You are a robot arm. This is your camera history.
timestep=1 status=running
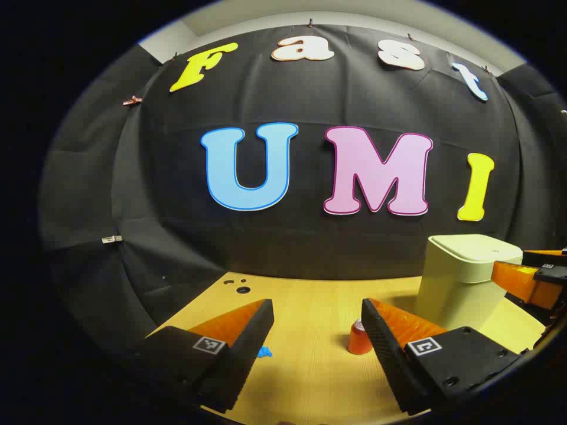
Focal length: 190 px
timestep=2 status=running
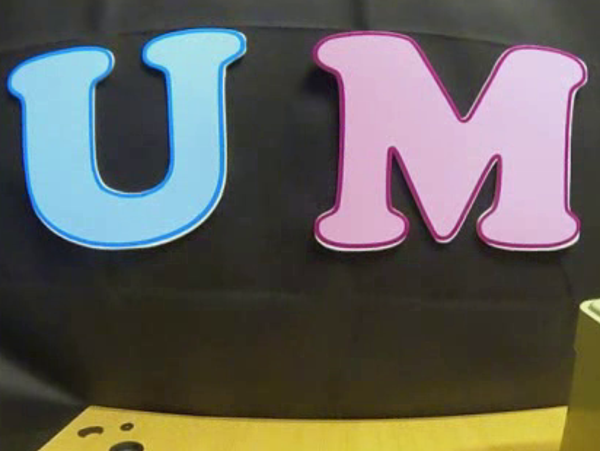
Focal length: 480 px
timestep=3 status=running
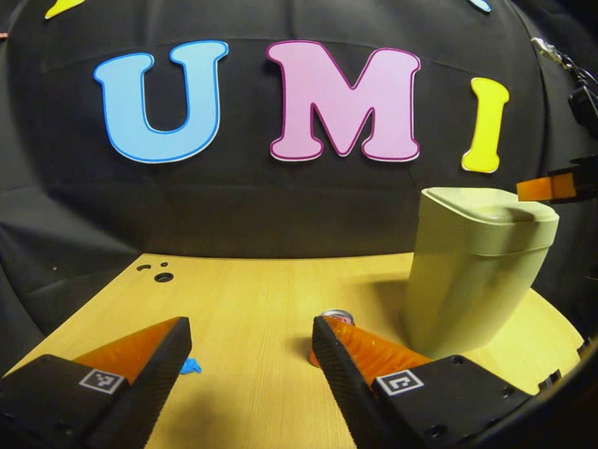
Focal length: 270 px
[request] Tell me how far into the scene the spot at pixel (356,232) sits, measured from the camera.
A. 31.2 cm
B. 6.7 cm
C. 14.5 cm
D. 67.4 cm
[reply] D
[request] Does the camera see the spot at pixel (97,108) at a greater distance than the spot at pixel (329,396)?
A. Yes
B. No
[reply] A
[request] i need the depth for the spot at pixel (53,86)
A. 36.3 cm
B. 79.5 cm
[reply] A
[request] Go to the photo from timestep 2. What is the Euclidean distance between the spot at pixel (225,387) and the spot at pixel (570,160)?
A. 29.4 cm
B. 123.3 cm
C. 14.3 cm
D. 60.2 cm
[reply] D
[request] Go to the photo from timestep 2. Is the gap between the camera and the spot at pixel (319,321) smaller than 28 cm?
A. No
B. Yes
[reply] A
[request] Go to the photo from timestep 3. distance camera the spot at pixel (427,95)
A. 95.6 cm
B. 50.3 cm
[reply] B
